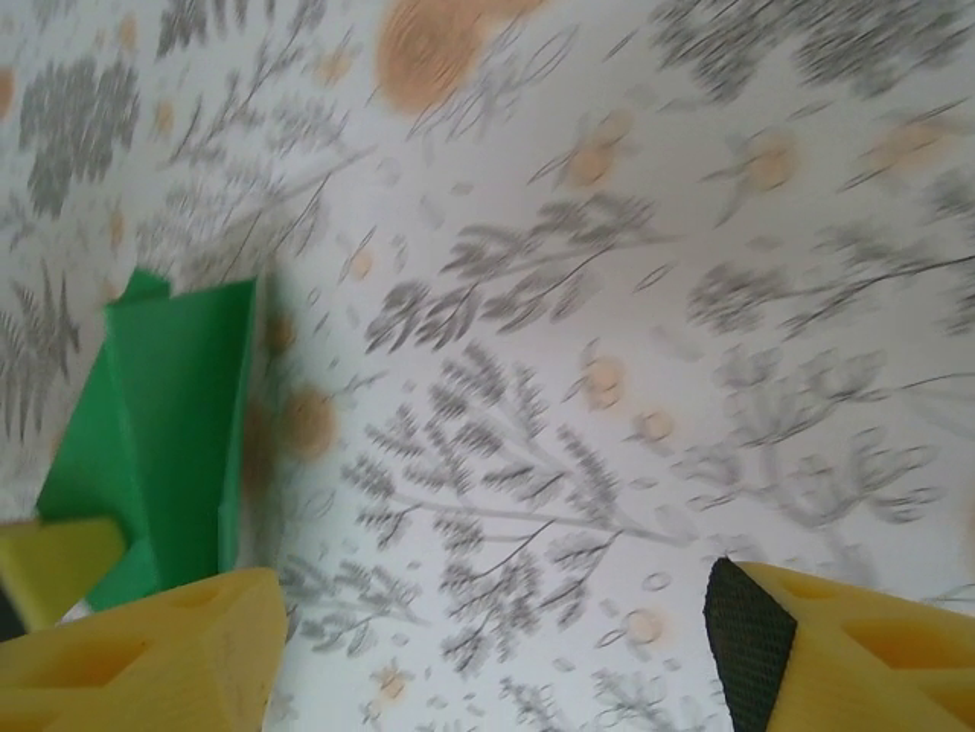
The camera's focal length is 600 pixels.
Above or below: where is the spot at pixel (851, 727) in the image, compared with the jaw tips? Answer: Below
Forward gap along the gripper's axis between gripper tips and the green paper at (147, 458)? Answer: About 9 cm
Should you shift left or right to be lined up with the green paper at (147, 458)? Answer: Left
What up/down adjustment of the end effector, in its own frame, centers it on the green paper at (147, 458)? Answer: Down by 4 cm
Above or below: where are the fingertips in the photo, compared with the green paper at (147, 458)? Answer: Below
